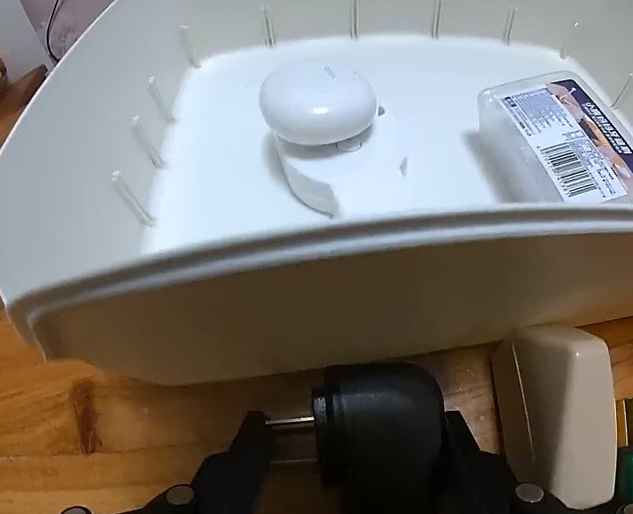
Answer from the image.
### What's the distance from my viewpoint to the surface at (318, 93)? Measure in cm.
14 cm.

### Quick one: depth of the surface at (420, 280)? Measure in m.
0.06 m.

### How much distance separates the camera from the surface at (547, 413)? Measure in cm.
8 cm.

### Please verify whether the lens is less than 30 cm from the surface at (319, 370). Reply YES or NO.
YES.

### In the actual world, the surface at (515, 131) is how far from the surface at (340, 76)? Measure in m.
0.07 m.

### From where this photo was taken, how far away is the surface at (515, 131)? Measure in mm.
137 mm.

